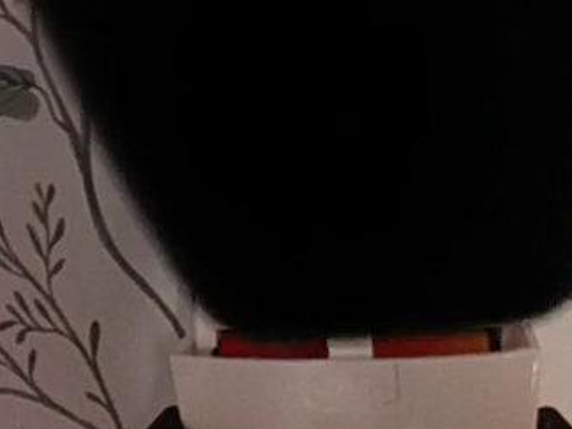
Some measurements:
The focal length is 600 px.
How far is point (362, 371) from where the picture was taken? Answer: 8.5 centimeters
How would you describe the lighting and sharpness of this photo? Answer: The photo is dimly lit and rather soft, with blurry edges on the closest object.
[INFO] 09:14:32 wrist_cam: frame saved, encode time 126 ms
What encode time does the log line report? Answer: 126 ms
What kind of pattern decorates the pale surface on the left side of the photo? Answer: branches and leaves
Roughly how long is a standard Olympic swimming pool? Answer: An Olympic swimming pool is 50 metres long.
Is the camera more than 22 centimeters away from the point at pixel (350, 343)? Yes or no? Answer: no
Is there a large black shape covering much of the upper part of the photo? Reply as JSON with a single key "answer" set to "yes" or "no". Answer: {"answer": "yes"}
